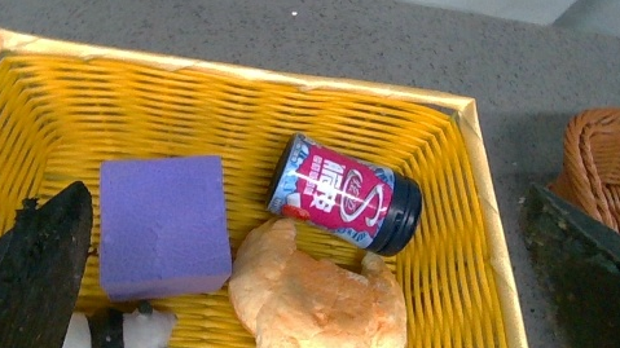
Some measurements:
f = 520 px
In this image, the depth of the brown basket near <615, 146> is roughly 350mm.
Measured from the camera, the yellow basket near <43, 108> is 294mm away.
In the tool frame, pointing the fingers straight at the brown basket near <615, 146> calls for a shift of 237mm to the right and 131mm down.
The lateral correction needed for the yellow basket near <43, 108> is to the left.
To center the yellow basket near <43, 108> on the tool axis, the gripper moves 130mm to the left and 79mm down.
